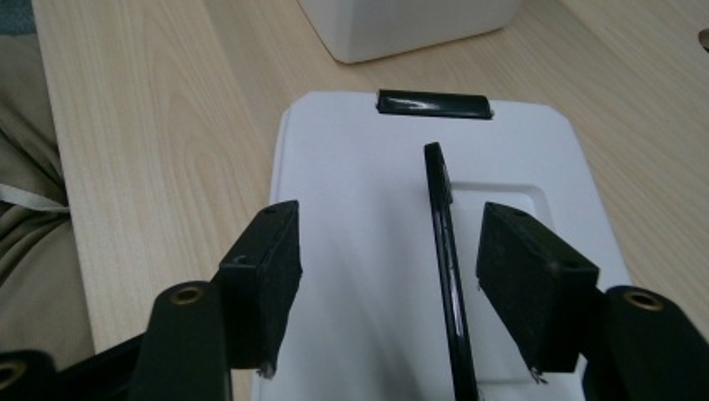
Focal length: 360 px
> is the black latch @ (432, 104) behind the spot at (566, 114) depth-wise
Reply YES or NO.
NO
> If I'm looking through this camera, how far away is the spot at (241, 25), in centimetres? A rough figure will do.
approx. 27 centimetres
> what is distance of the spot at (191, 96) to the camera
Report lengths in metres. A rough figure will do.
approx. 0.24 metres
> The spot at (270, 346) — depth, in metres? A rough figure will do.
approx. 0.08 metres
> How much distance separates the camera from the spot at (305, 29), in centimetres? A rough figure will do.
approx. 28 centimetres
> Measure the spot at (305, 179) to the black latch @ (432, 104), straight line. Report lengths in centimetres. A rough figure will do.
approx. 9 centimetres
